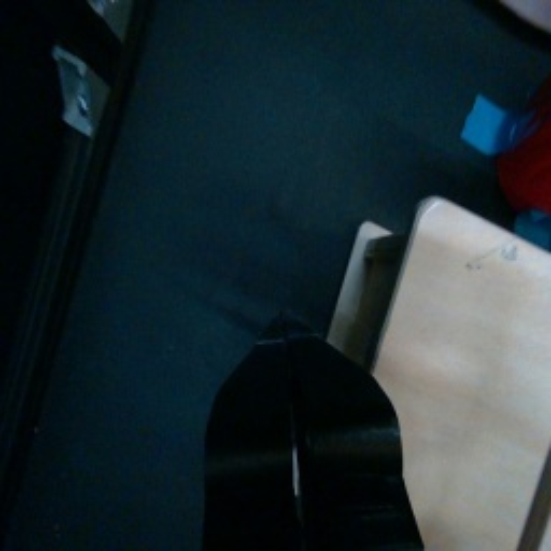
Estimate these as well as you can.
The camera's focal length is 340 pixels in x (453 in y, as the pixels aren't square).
[request] What's the distance from my viewpoint to the point at <517, 468>? Give it in cm.
[reply] 15.0
[request] Could you estimate how far the point at <534, 515> is from the camera? Give it in cm.
[reply] 15.2
[request] Report the depth value at the point at <356, 24>. Give it in cm.
[reply] 26.5
[request] Need to know the nearer one: the point at <407, 106> or the point at <407, 287>.
[reply] point at <407, 287>
[request] Can you estimate how far the point at <328, 102> is from the point at <356, 24>? Give it in cm.
[reply] 5.1
[request] Does the point at <328, 102> sit beyond the 20 cm mark from the camera?
[reply] yes
